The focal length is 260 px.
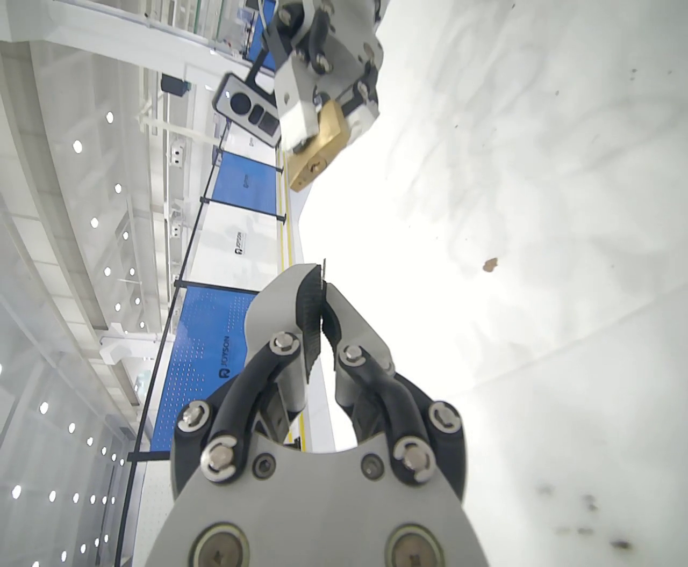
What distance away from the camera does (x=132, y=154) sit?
4.562 meters

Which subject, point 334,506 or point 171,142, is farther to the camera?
point 171,142

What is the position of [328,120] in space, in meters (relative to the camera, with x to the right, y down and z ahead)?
(0.001, -0.089, 0.135)

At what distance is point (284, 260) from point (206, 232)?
3.107 ft

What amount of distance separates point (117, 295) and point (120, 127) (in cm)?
323.2

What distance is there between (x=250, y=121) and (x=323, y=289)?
0.653 ft

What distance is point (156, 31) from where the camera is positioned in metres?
3.407

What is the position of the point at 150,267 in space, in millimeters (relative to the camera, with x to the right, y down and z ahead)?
(-3760, -419, 5408)

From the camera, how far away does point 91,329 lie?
4.506 meters

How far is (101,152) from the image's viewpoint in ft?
13.322

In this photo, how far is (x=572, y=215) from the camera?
0.557 feet

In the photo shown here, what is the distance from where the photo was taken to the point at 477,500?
0.194m

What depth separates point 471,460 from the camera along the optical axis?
205 millimetres

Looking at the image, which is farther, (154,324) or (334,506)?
(154,324)

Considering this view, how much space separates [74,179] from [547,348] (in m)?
5.591

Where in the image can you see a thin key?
(323,269)

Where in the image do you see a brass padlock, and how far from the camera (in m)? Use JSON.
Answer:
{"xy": [314, 153], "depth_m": 0.134}

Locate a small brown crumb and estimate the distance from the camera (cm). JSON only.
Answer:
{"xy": [489, 264], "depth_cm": 22.3}

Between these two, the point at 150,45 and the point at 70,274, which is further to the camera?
the point at 70,274

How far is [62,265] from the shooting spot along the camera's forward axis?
3.822m
